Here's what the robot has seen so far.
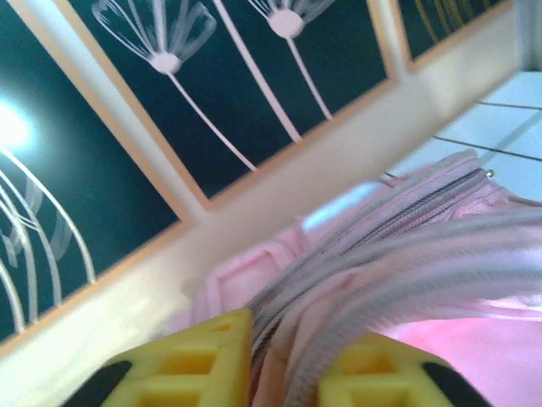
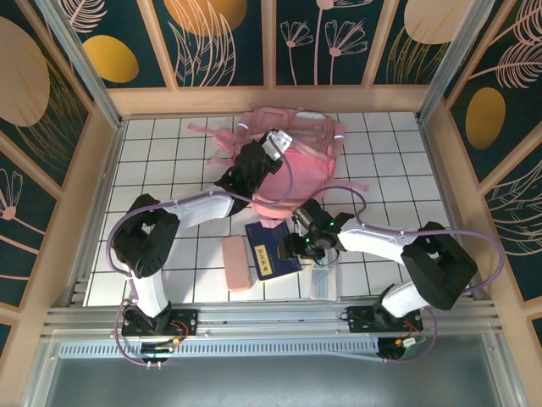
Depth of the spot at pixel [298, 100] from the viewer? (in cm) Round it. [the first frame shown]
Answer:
~43 cm
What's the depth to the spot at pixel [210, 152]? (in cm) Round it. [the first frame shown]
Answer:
~41 cm
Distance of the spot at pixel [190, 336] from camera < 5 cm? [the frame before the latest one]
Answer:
no
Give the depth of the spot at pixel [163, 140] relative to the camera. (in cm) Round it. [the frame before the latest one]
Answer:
~39 cm
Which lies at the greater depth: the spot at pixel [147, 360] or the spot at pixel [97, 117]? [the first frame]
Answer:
the spot at pixel [97, 117]
